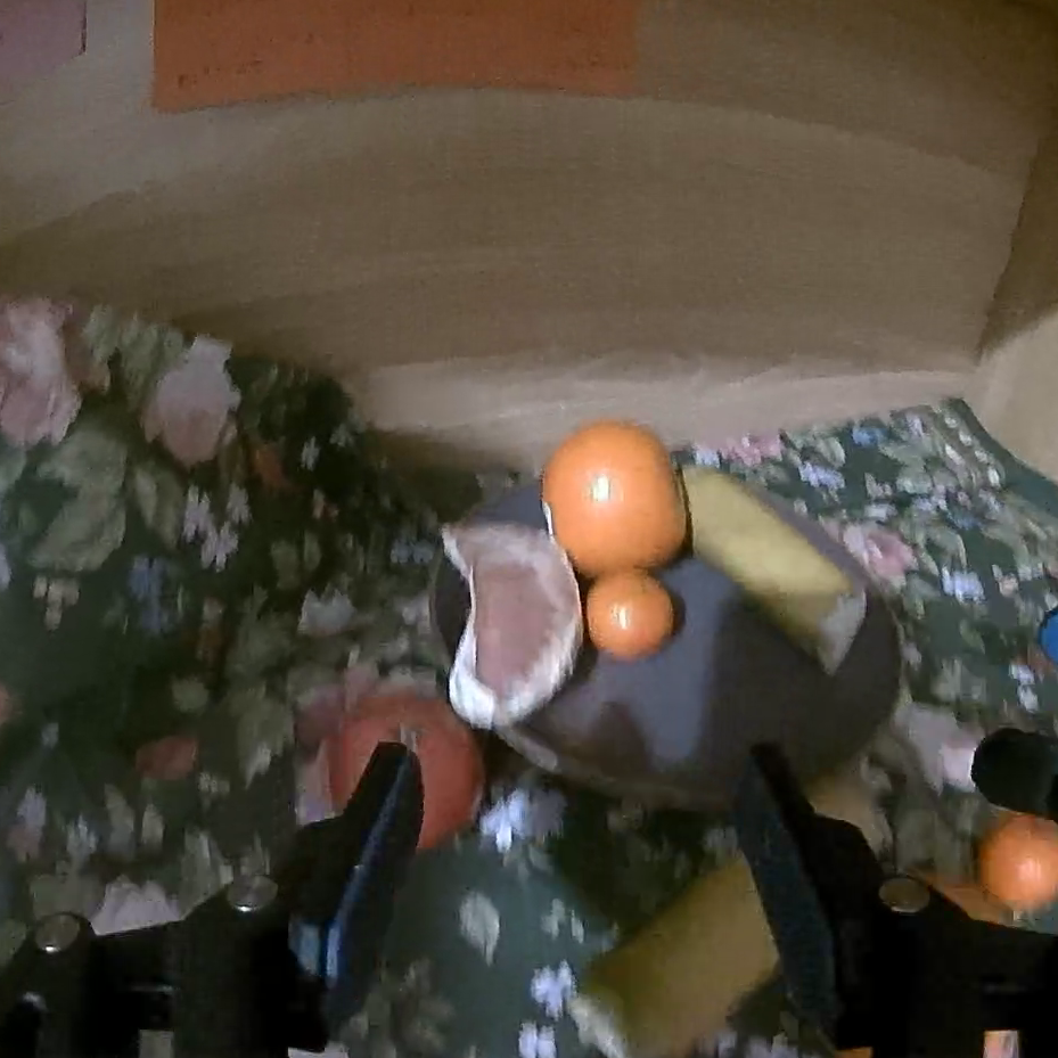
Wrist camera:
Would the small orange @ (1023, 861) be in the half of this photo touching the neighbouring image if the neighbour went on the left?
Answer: No.
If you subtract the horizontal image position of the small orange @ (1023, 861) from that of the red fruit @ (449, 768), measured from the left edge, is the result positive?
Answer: No.
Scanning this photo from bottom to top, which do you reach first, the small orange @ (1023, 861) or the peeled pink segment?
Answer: The small orange.
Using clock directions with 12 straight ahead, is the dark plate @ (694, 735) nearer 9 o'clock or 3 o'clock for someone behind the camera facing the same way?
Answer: 3 o'clock.
